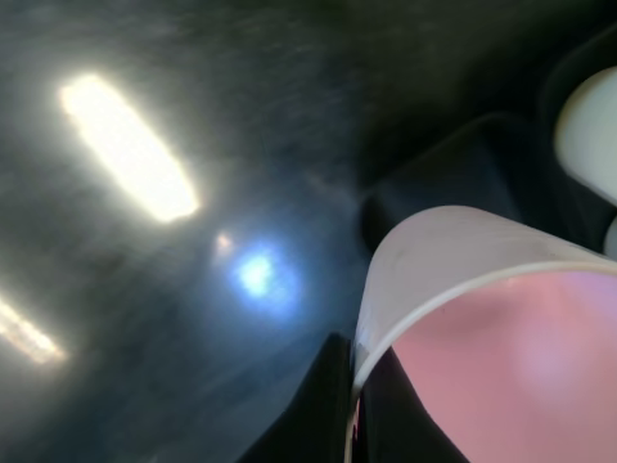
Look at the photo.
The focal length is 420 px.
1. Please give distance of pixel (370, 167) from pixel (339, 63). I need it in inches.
2.0in
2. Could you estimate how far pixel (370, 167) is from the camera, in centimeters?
21.0cm
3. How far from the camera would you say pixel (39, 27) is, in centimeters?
17.7cm
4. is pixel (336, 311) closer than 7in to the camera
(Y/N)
N
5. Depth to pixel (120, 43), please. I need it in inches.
7.2in
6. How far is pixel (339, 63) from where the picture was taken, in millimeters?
194mm
